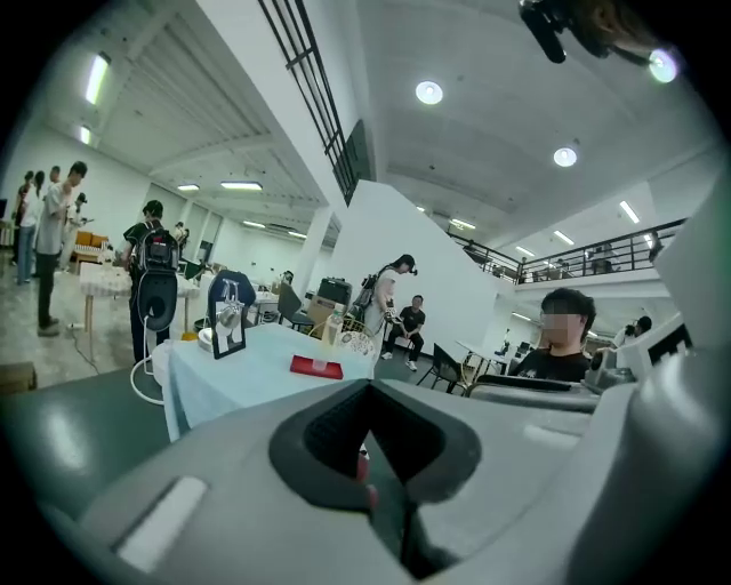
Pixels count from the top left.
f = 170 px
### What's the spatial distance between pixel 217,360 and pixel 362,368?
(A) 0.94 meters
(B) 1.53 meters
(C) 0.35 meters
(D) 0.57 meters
D

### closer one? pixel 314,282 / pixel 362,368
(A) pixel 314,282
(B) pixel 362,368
B

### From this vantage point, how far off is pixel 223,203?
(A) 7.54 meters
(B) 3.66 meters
B

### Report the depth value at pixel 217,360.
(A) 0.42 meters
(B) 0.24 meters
A

